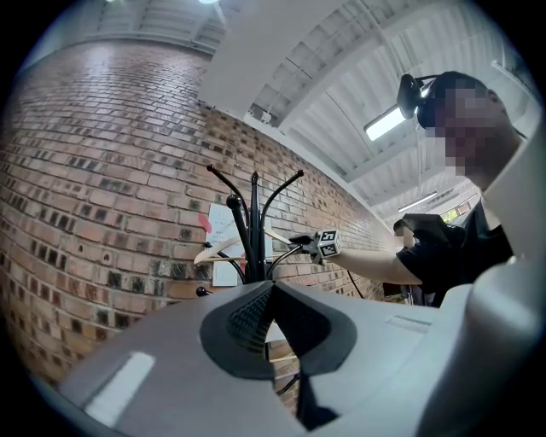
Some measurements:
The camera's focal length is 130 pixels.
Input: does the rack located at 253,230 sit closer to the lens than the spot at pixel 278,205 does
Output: Yes
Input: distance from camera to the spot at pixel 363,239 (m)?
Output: Roughly 1.513 metres from the viewpoint.
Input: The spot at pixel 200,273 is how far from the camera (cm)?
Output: Around 38.0 centimetres.
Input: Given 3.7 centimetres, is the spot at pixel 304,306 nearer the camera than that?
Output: No
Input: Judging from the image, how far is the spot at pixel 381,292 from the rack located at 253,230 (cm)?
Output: Estimated: 224.9 centimetres.
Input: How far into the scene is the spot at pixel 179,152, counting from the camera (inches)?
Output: It's about 18.9 inches away.
